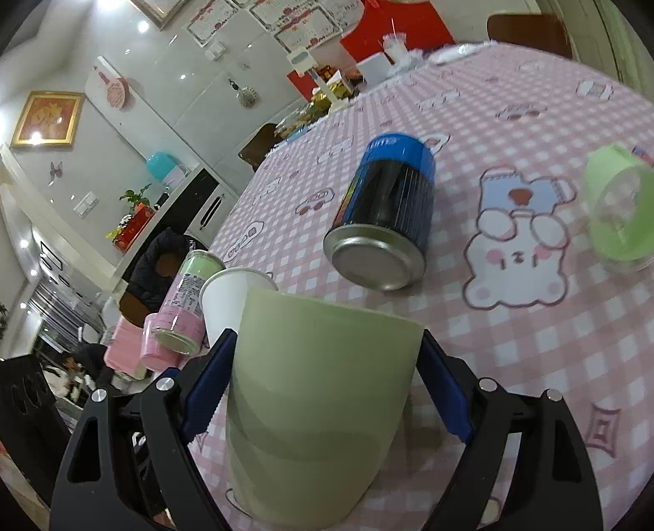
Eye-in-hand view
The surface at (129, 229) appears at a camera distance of one thousand three millimetres.
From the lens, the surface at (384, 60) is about six hundred three millimetres away.
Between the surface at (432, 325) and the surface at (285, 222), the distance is two hundred sixty-five millimetres.
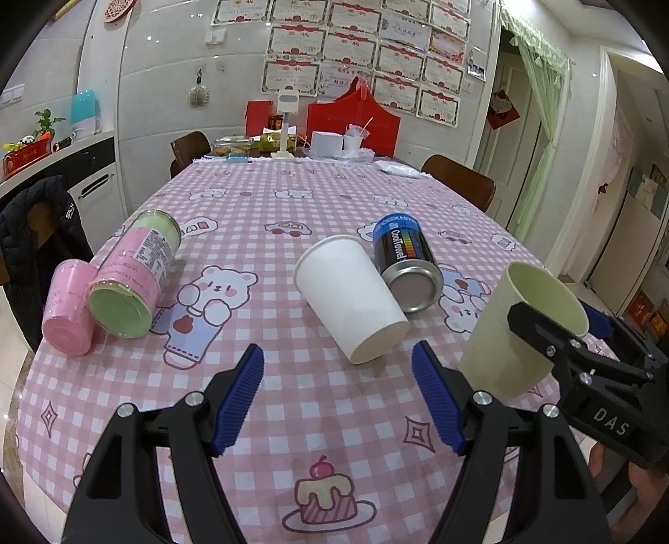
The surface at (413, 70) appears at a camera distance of nine hundred eighty-six millimetres.
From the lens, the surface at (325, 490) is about one hundred eighteen millimetres away.
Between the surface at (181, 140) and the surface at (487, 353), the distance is nine hundred eighty-three millimetres.
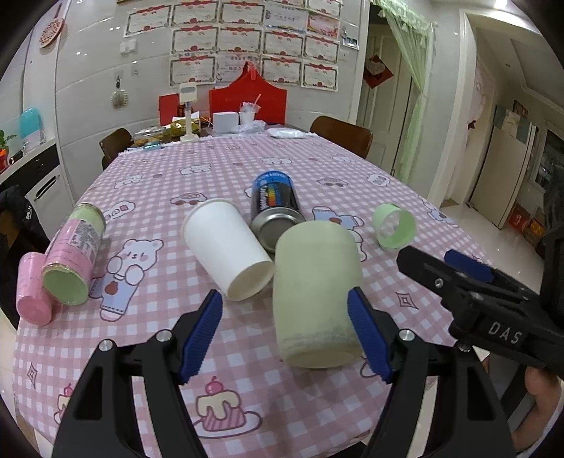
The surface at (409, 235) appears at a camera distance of two hundred eighty-two millimetres.
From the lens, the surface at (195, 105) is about one thousand twenty-five millimetres away.
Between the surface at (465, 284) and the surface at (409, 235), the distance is two hundred twenty-seven millimetres.
